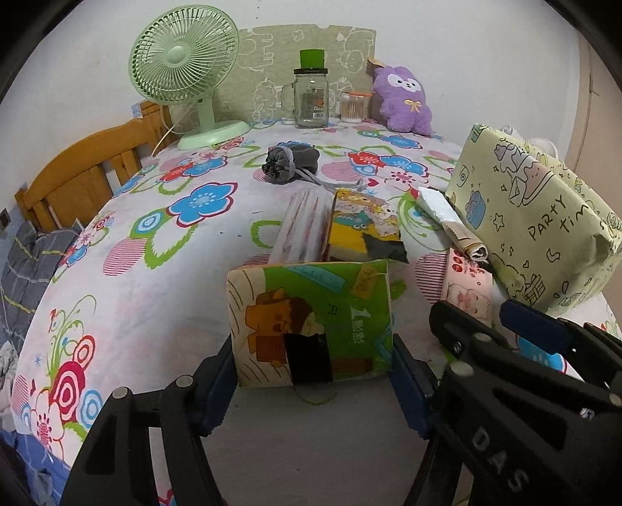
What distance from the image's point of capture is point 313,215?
169 millimetres

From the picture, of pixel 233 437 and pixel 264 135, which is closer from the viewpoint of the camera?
pixel 233 437

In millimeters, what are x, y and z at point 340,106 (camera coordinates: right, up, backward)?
(68, 412, -489)

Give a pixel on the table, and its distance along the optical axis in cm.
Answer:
(155, 296), 14.9 cm

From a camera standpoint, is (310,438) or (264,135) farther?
(264,135)

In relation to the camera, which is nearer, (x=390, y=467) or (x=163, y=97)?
(x=390, y=467)

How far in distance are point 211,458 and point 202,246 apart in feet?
0.519

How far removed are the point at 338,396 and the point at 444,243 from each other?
0.501ft

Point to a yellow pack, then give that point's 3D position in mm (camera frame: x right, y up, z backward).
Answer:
[364, 229], at (31, 26, -145)

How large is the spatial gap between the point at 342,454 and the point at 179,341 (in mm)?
111

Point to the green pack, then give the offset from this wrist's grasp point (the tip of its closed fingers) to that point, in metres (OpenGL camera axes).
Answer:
[311, 324], offset (-0.001, 0.014, 0.034)

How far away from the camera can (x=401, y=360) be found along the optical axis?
9.0 centimetres

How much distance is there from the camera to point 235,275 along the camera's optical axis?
9.7 centimetres

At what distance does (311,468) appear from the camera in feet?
0.264

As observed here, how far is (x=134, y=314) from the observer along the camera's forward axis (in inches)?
5.36

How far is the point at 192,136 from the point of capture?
16.16 inches

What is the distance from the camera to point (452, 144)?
1.421ft

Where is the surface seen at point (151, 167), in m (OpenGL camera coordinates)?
(-0.314, 0.202, -0.354)

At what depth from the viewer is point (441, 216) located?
0.612 feet
